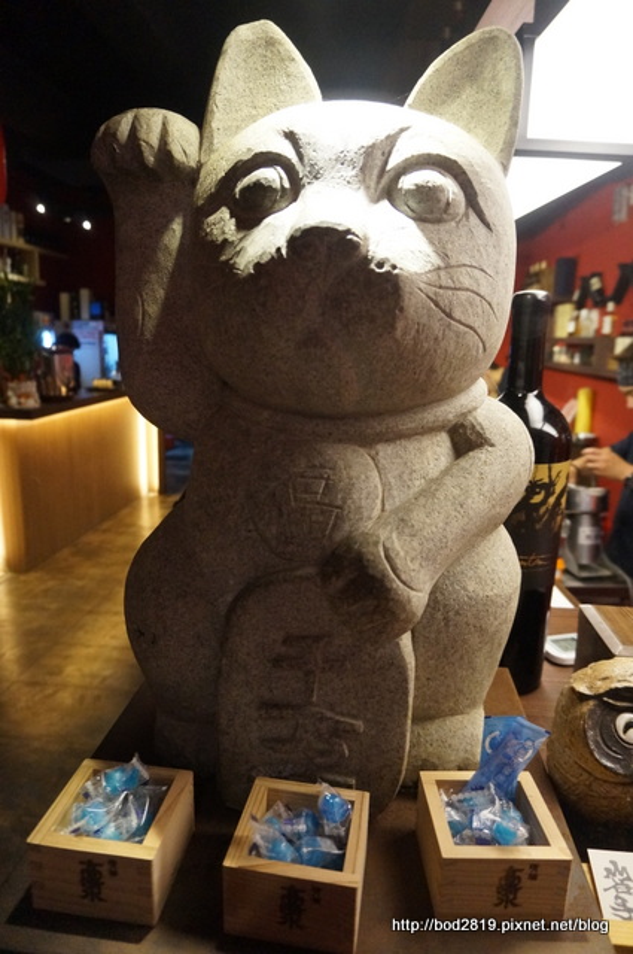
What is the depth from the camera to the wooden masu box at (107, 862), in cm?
45.4
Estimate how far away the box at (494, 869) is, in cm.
45.9
